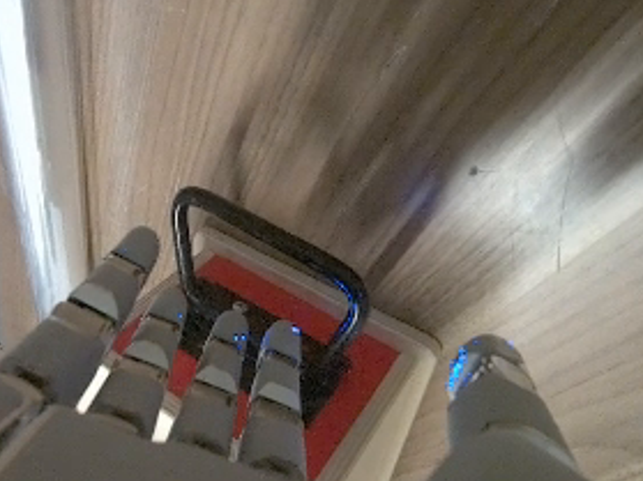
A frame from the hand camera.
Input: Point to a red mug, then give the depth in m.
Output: Not visible.
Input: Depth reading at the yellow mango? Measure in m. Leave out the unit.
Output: Not in frame.
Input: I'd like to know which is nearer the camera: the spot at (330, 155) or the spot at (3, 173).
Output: spot at (330, 155)
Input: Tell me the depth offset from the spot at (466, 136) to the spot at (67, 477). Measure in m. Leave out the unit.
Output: -0.149
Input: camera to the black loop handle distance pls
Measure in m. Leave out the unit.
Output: 0.206
